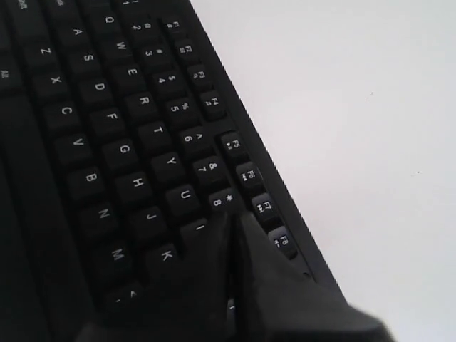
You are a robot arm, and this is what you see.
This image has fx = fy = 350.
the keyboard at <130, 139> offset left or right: Left: 2.0 inches
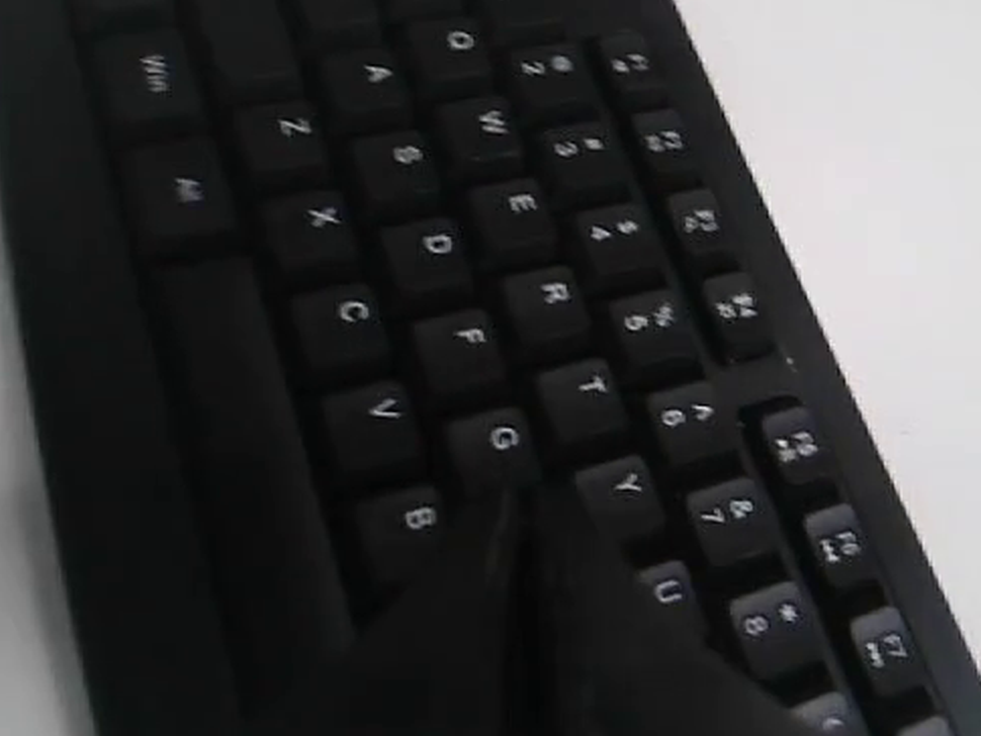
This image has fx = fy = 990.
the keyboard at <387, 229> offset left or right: Left: 0.9 inches
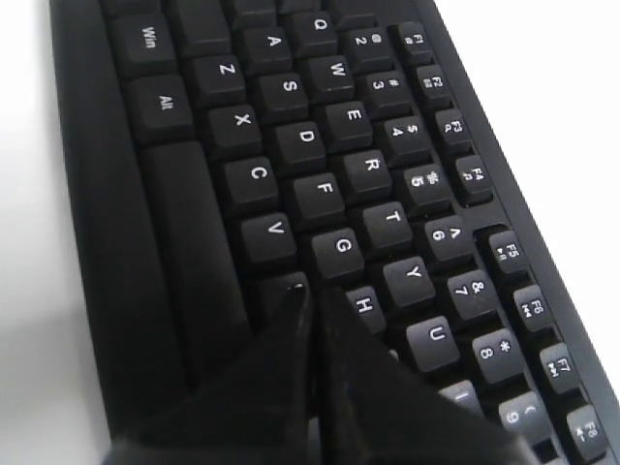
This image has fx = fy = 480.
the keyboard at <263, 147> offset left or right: Left: 0.6 inches
